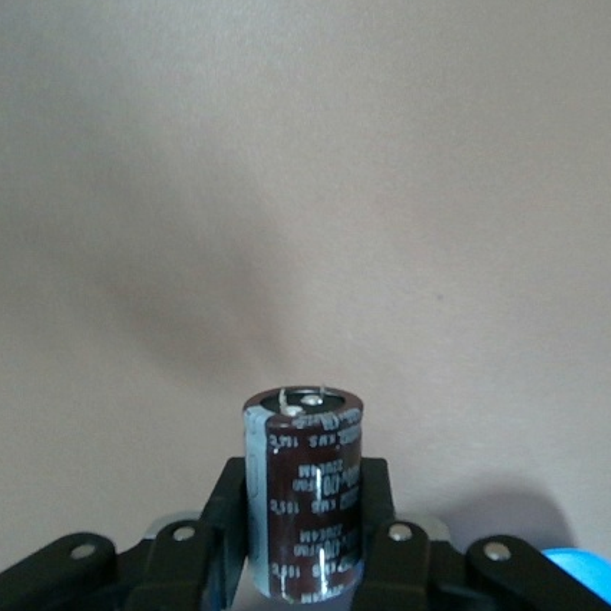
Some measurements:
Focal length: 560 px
Camera-to-capacitor located at (x=304, y=496) range? Measure in cm. -> 13
Any idea how wide the capacitor located at (x=304, y=496) is? Measure in cm. -> 3
Figure out the length of the capacitor located at (x=304, y=496). Measure in cm. -> 5
